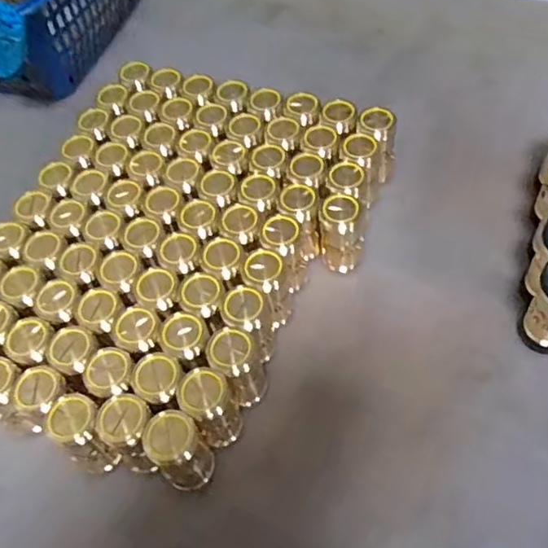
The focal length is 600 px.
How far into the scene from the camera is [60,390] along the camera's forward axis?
37.8 centimetres

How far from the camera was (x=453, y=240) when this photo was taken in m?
0.478

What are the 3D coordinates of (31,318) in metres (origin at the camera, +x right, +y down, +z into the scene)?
(-0.164, 0.030, 0.412)

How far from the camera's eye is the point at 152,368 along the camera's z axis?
0.376 m

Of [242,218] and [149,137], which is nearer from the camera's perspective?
[242,218]

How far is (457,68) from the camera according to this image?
582mm

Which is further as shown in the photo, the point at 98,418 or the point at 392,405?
the point at 392,405

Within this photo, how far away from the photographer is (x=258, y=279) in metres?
0.410

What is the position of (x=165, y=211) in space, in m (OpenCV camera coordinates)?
(-0.082, -0.048, 0.459)

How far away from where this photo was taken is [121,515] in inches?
15.67

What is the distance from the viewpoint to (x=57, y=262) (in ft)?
1.436

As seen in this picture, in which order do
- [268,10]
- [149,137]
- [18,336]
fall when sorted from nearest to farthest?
1. [18,336]
2. [149,137]
3. [268,10]

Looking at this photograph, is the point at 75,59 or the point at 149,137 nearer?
the point at 149,137

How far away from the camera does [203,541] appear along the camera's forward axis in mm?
380

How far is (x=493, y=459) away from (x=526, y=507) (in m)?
0.033

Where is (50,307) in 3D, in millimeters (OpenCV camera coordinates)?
(-152, 23, 415)

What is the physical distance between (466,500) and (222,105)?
0.354 metres

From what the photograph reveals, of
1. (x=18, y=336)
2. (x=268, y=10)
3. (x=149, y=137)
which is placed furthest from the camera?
(x=268, y=10)

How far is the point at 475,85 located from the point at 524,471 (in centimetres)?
36.2

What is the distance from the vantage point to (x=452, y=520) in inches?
14.25

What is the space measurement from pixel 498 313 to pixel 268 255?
0.576ft

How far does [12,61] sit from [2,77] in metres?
0.018

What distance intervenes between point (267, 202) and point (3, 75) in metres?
0.275
